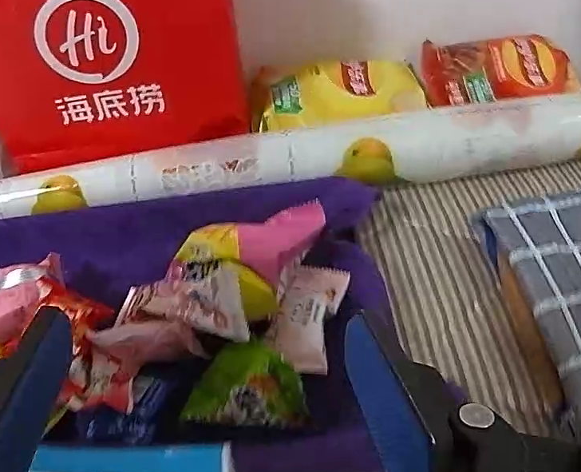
please estimate depth for pixel (341, 402)
Answer: 27.7 centimetres
please estimate depth for pixel (473, 467)
Answer: 7.5 centimetres
please estimate depth for pixel (176, 309)
Answer: 27.8 centimetres
please estimate depth for pixel (333, 192)
Answer: 36.3 centimetres
please estimate depth for pixel (7, 418)
Answer: 7.4 centimetres
please estimate depth for pixel (390, 67)
Answer: 46.3 centimetres
Find the depth of pixel (192, 254).
Answer: 31.1 centimetres
I need the actual distance from pixel (7, 418) to pixel (192, 254), not the on-screen one.
Answer: 23.8 centimetres
